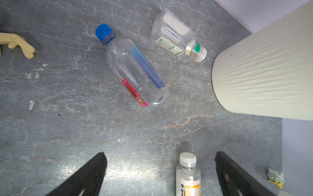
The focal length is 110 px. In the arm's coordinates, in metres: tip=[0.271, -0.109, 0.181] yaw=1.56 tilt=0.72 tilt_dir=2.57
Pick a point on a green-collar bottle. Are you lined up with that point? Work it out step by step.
Green-collar bottle: at (174, 38)
Spot straight below the gripper: (124, 130)
Offset right in the picture ≈ 0.097 m
Offset up in the picture ≈ 0.197 m
Picture right, in the arm's axes = (cos(yaw), sin(yaw)) = (cos(1.56), sin(1.56)) = (0.011, 1.000)
Picture up, in the arm's axes = (-sin(yaw), cos(yaw)) = (-1.000, 0.011)
Move = offset right × picture right + offset up × picture up = 0.097 × (0.011, 1.000) + 0.197 × (-1.000, 0.011) = (-0.196, 0.099) m
Target = tip + move = (0.271, -0.109) + (-0.196, 0.099) = (0.075, -0.010) m
Distance to move = √((-0.196)² + 0.099²) = 0.220 m
Lined up (within 0.02 m)? 0.220 ≥ 0.02, so no
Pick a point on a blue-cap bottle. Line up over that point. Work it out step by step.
Blue-cap bottle: at (133, 74)
Spot straight below the gripper: (124, 130)
Offset right in the picture ≈ 0.003 m
Offset up in the picture ≈ 0.102 m
Picture right, in the arm's axes = (cos(yaw), sin(yaw)) = (cos(1.56), sin(1.56)) = (0.011, 1.000)
Picture up, in the arm's axes = (-sin(yaw), cos(yaw)) = (-1.000, 0.011)
Move = offset right × picture right + offset up × picture up = 0.003 × (0.011, 1.000) + 0.102 × (-1.000, 0.011) = (-0.102, 0.004) m
Target = tip + move = (0.271, -0.109) + (-0.102, 0.004) = (0.169, -0.105) m
Distance to move = √((-0.102)² + 0.004²) = 0.102 m
Lined up before moving (within 0.02 m)? 0.102 ≥ 0.02, so no
